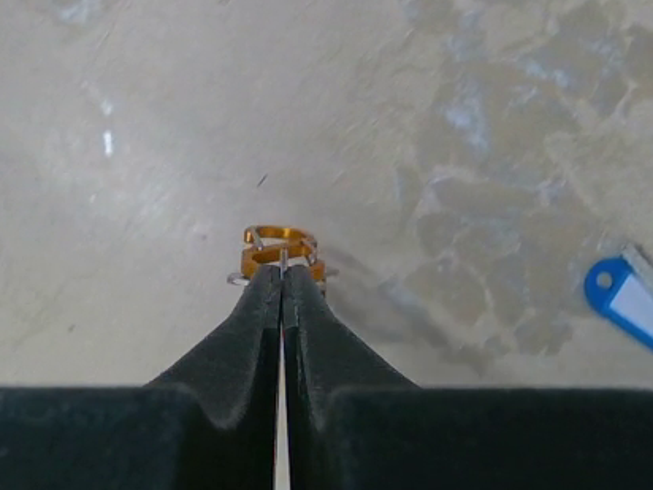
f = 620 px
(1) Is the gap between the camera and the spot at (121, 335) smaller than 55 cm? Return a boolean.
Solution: true
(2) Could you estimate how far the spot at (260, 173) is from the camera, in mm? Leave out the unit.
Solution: 237
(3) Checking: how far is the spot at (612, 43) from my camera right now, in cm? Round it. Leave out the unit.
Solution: 24
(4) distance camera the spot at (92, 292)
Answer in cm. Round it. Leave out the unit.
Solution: 24
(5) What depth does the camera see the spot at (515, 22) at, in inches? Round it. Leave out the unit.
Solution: 9
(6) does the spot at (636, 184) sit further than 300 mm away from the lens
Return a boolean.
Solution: false
